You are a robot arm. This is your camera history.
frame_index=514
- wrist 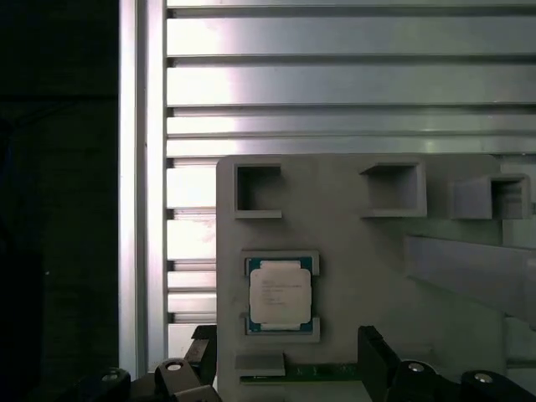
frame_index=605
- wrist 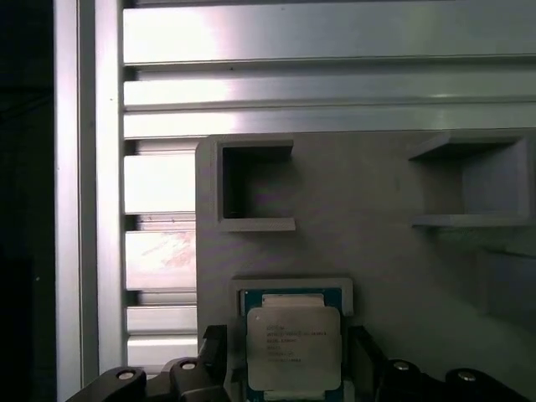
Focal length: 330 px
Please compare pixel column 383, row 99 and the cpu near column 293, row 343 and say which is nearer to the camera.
The cpu near column 293, row 343.

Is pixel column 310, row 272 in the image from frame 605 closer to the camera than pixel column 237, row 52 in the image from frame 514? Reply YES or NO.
YES.

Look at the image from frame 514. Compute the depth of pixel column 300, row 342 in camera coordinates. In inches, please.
9.3 in.

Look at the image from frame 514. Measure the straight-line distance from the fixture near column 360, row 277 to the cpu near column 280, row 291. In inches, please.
2.5 in.

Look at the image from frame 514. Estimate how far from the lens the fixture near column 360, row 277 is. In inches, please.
9.8 in.

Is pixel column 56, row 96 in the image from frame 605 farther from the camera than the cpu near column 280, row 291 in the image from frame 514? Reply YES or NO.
NO.

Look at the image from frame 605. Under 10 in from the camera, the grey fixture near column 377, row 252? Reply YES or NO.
YES.

